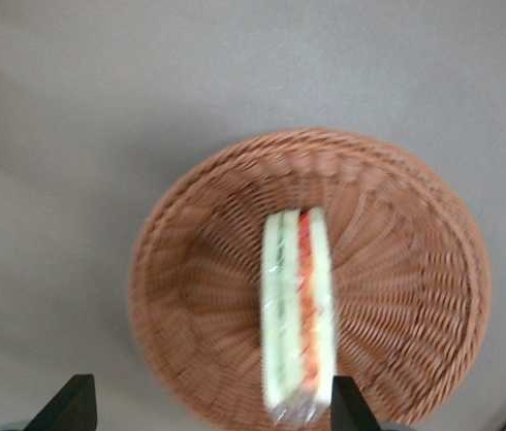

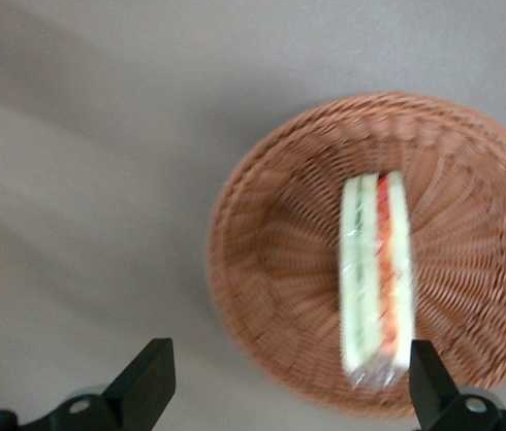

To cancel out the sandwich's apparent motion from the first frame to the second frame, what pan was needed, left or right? Right
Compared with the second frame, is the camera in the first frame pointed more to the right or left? Right
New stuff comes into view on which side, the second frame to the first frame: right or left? Right
